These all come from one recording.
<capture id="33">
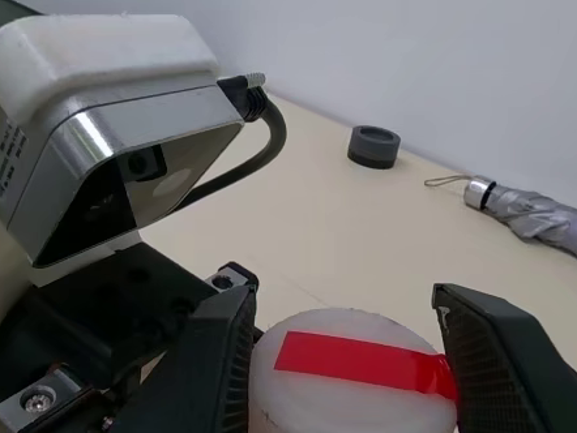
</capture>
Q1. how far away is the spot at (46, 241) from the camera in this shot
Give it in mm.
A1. ~103 mm

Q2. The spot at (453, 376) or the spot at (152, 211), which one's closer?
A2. the spot at (453, 376)

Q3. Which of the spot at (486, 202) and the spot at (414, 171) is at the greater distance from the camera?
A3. the spot at (414, 171)

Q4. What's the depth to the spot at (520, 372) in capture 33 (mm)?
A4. ~68 mm

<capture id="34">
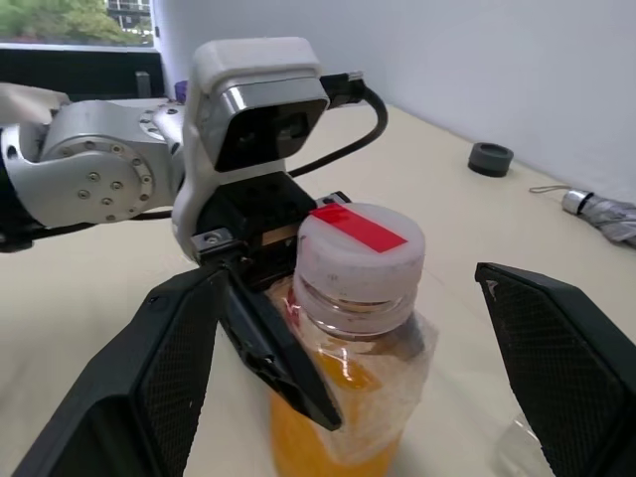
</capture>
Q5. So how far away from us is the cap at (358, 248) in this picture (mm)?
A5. ~115 mm

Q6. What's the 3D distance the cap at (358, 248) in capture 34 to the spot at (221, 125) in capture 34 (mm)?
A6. ~68 mm

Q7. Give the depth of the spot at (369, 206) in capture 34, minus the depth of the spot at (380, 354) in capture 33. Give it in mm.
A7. 51 mm

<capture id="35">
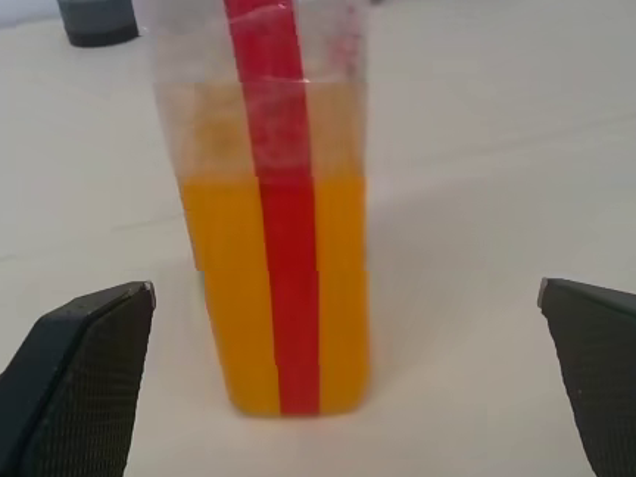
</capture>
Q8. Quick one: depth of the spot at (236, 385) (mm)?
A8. ~159 mm

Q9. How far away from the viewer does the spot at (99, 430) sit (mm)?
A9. ~74 mm

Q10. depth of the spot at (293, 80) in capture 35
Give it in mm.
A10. ~119 mm

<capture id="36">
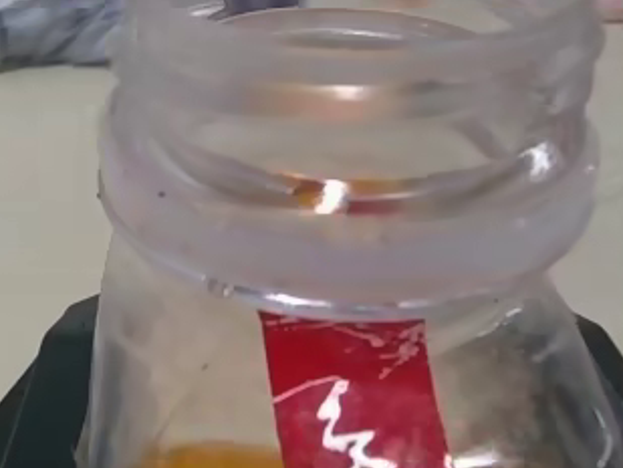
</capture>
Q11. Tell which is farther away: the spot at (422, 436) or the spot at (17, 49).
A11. the spot at (17, 49)

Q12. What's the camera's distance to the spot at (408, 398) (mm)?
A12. ~64 mm

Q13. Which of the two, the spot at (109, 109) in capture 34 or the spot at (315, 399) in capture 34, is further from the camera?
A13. the spot at (109, 109) in capture 34

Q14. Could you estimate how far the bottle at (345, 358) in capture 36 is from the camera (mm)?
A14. ~65 mm

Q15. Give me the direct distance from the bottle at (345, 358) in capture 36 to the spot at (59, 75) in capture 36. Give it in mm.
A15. ~434 mm

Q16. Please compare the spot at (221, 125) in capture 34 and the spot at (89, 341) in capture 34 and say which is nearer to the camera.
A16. the spot at (221, 125) in capture 34

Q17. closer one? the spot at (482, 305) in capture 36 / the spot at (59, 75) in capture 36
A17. the spot at (482, 305) in capture 36

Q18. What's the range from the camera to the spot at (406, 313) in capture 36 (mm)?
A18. ~66 mm

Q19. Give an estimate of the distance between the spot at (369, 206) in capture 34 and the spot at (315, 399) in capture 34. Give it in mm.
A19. ~69 mm

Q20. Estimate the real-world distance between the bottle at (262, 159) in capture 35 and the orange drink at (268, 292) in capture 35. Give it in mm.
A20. ~34 mm

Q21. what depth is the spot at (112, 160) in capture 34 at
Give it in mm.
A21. ~201 mm

